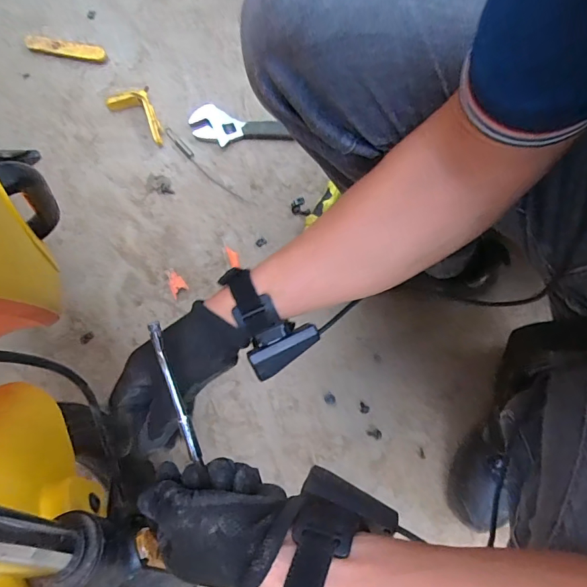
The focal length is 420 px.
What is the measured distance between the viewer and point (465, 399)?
2.111ft

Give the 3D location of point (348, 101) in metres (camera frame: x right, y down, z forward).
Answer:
(0.040, -0.142, 0.316)

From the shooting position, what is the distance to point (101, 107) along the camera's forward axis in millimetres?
741

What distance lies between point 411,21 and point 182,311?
0.502m

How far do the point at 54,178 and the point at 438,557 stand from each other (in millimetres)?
776

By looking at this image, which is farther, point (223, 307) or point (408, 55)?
point (223, 307)

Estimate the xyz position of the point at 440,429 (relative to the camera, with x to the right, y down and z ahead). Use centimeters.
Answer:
(22.0, 20.4, 62.8)

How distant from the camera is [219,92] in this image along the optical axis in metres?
0.772

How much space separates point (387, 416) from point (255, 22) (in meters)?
0.526

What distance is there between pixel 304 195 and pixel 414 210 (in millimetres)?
409

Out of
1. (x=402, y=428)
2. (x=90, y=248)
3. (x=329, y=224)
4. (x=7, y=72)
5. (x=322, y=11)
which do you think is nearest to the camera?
(x=322, y=11)

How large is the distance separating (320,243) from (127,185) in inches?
19.80

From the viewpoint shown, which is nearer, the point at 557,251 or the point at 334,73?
the point at 334,73

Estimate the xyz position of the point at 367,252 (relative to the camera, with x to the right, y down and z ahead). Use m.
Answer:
(0.057, -0.031, 0.331)

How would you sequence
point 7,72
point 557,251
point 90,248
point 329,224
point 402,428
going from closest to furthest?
point 329,224
point 557,251
point 402,428
point 90,248
point 7,72

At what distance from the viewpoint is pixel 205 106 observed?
72.9 centimetres

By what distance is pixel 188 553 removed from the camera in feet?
0.832

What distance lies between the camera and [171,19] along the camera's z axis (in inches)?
31.67

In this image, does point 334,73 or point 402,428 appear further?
point 402,428

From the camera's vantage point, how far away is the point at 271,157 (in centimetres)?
74.1

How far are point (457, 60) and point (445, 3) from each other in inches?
1.42

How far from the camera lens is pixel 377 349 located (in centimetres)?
64.4

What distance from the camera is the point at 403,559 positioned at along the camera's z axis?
0.224 m
